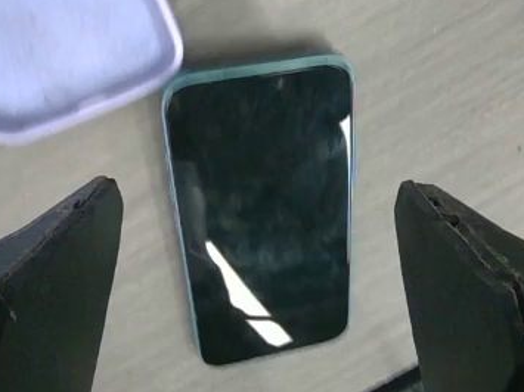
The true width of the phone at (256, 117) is 7.0 centimeters.
